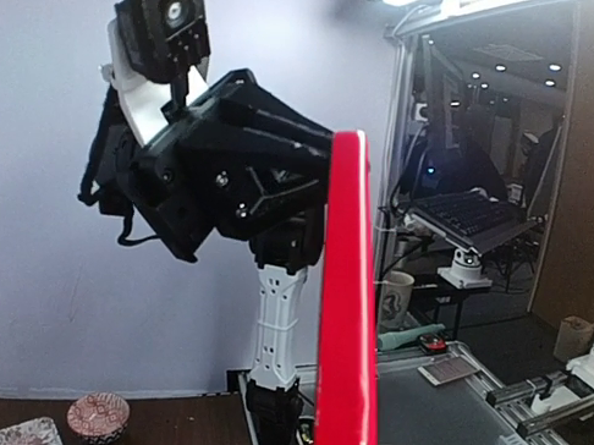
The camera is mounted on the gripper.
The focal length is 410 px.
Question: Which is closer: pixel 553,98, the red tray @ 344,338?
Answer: The red tray @ 344,338 sits closer.

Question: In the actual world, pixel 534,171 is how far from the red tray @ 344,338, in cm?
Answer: About 351.4 cm apart.

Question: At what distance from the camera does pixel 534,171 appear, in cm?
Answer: Somewhere near 299.0 cm.

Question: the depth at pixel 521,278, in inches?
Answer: Looks like 128.8 in.

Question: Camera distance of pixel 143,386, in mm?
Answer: That's 805 mm.

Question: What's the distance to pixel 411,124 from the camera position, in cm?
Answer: I'd say 73.8 cm.

